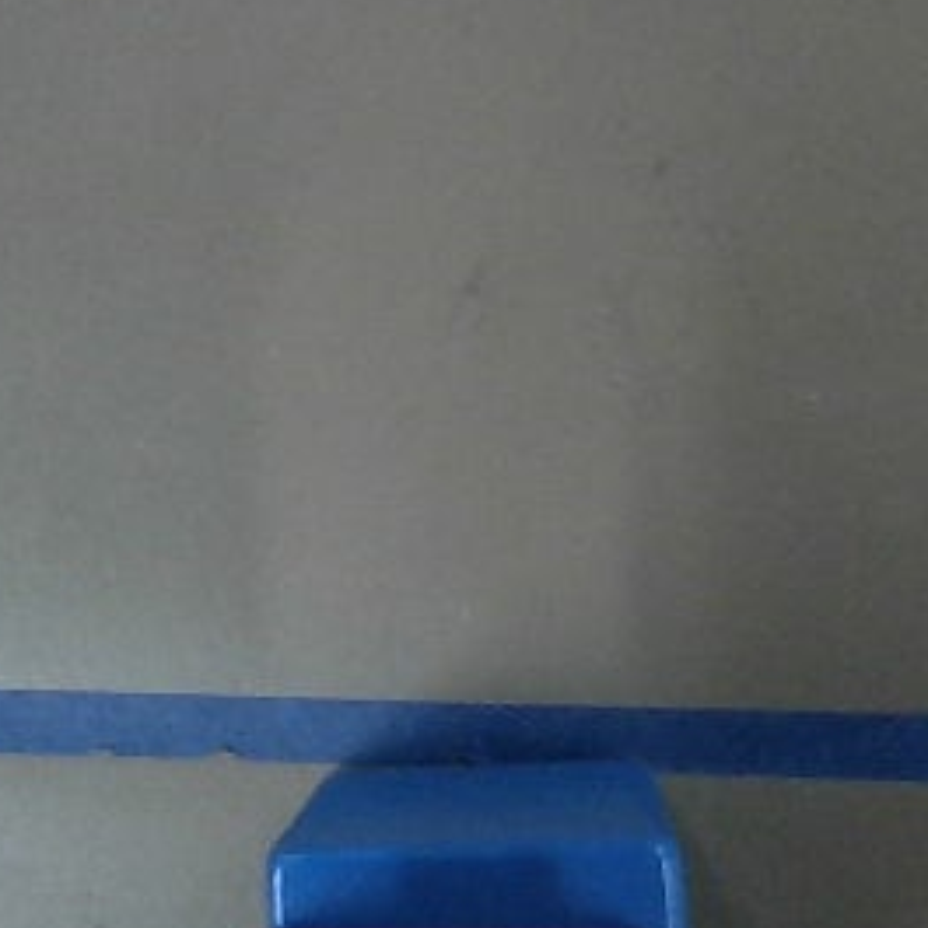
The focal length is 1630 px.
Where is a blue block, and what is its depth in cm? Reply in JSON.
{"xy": [492, 849], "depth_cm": 19.5}
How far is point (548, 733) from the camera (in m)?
0.24
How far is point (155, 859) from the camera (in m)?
0.25
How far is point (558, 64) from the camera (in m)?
0.23
